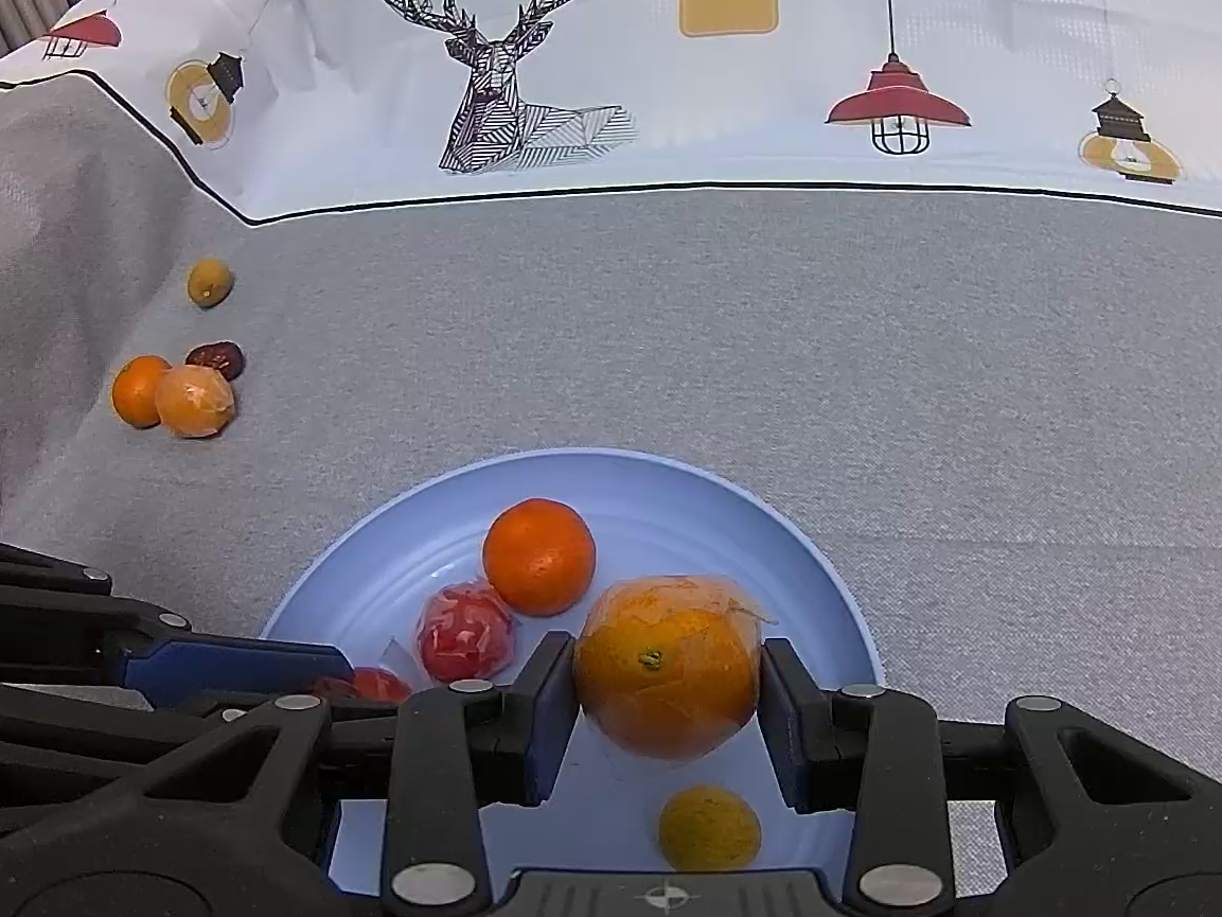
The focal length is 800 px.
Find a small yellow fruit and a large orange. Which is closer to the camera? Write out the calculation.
Small yellow fruit: pixel (708, 827), depth: about 19.0 cm
Large orange: pixel (537, 550), depth: about 24.4 cm
Depths: 19.0 < 24.4
Closer: small yellow fruit
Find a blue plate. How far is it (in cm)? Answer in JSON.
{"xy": [661, 516], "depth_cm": 26.1}
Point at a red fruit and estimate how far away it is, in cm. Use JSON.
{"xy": [466, 627], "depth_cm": 22.9}
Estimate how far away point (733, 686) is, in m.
0.131
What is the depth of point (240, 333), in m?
0.388
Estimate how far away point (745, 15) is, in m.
0.428
